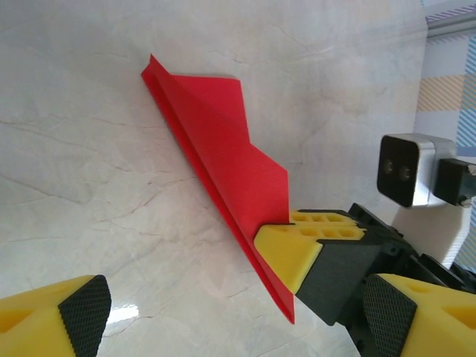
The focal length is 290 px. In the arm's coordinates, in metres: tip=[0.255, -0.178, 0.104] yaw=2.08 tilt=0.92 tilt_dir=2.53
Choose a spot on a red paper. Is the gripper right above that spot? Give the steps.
Red paper: pixel (202, 108)
Going straight down, the gripper lands at: (103, 237)
Gap right in the picture ≈ 0.047 m
Gap up in the picture ≈ 0.068 m
Picture right, in the arm's axes = (cos(yaw), sin(yaw)) = (cos(2.08), sin(2.08)) = (-0.487, 0.873)
Picture up, in the arm's axes = (-sin(yaw), cos(yaw)) = (-0.873, -0.487)
Move = gap right × picture right + gap up × picture up = 0.047 × (-0.487, 0.873) + 0.068 × (-0.873, -0.487) = (-0.082, 0.008) m
Target = tip + move = (0.255, -0.178) + (-0.082, 0.008) = (0.173, -0.170) m
Distance to move = √((-0.082)² + 0.008²) = 0.082 m
Lined up (within 0.02 m)? 0.082 ≥ 0.02, so no
